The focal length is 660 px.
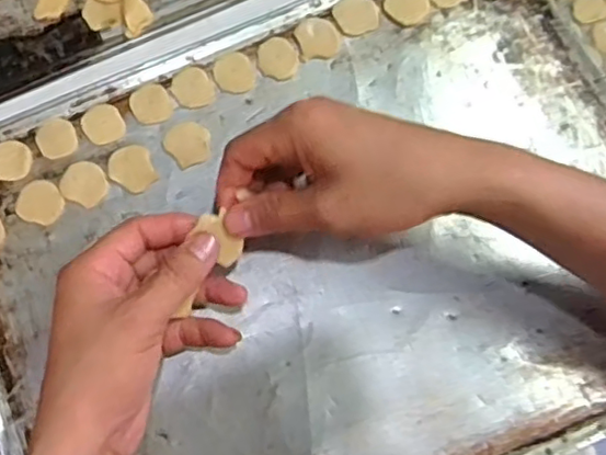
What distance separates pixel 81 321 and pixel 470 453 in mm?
237

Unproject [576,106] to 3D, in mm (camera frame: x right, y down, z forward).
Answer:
(179, -83, 482)

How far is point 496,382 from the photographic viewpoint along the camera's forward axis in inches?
16.83

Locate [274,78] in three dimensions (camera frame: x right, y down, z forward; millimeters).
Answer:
(-23, -107, 469)

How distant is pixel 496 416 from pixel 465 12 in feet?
0.895

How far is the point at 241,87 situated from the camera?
1.523ft

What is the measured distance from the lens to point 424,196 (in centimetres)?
34.0

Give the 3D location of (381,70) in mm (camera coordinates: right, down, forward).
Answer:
(51, -111, 476)

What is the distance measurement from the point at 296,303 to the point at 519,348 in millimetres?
137

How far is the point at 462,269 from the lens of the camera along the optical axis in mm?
445

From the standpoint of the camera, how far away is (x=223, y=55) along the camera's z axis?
1.537 ft

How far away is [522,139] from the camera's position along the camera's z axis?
479 mm

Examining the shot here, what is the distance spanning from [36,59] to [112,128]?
0.289ft

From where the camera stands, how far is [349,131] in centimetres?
34.2

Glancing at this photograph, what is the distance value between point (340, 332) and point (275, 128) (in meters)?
0.145

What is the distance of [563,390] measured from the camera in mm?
430

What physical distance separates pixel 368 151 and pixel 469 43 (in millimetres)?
193

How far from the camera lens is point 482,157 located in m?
0.348
